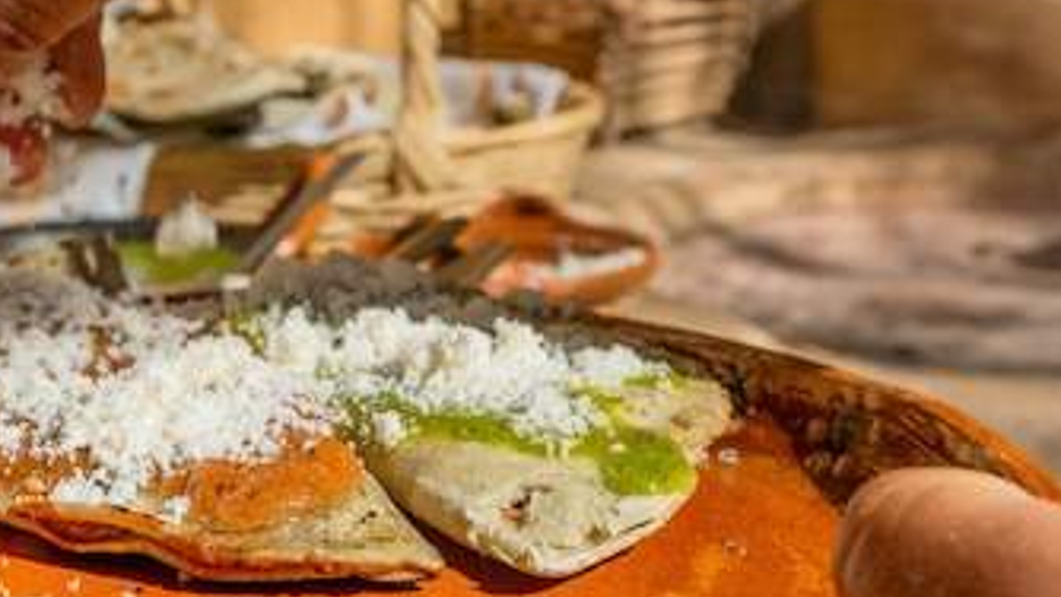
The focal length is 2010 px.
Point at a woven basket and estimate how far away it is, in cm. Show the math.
Location: (411, 141)
Endpoints: (144, 211), (595, 84)
Size in the image = sqrt((595 - 144)**2 + (211 - 84)**2) = 469 px
True size ~ 19.3 cm
Distance = focal length * true size / size in the image = 2010 * 19.3 / 469 = 82.7 cm
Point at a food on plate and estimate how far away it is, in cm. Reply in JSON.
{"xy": [281, 423], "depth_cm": 41.7}
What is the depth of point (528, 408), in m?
0.422
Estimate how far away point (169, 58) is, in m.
0.907
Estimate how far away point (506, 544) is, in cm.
38.4
